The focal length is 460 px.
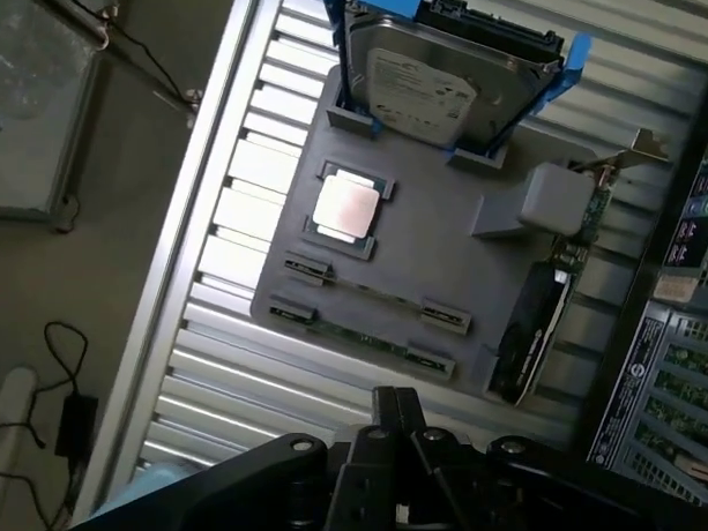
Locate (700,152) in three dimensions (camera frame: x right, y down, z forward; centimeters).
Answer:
(25.2, -8.2, 32.6)

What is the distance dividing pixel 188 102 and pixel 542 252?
69.7cm

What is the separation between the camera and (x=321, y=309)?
353 mm

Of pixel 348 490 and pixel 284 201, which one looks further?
pixel 284 201

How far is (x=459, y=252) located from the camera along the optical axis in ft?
1.138

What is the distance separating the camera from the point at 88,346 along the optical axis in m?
1.237

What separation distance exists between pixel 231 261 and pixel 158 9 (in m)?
1.131

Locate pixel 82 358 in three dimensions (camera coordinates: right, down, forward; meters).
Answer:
(-0.743, 0.255, 1.237)

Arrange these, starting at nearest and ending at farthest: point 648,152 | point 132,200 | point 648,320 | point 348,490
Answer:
1. point 348,490
2. point 648,152
3. point 648,320
4. point 132,200

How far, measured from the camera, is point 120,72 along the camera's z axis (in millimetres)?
1207

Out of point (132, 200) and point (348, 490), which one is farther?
point (132, 200)

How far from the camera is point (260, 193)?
36.3 cm

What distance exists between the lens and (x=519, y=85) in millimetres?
214

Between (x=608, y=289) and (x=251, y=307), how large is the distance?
0.281 m

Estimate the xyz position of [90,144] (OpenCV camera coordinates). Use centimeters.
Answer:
(-70.4, -32.3, 121.6)

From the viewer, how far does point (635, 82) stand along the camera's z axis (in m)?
0.348

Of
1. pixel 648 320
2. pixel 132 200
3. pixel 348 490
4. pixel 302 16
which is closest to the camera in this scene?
pixel 348 490

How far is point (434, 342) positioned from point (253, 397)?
0.154m

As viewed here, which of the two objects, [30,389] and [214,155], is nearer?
[214,155]

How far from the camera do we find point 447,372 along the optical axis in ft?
1.077

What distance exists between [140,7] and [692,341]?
1386 mm

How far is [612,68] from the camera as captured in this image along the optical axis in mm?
349

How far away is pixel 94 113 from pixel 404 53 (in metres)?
1.261
